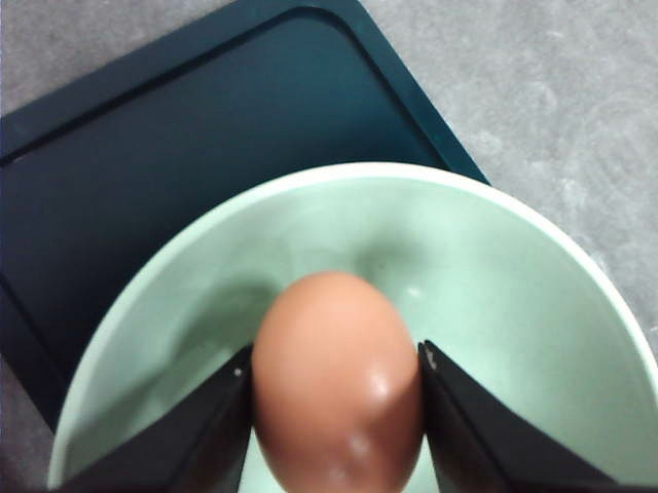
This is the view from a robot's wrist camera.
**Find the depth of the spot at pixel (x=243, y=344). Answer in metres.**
0.147 m.

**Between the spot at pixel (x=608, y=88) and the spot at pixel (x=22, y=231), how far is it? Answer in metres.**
0.230 m.

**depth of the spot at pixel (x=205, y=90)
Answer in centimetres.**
16.6 cm.

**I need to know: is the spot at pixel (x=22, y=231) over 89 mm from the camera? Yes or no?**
Yes.

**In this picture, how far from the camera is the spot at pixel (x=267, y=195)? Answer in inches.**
4.2 in.

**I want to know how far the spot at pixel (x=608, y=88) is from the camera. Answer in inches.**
7.9 in.

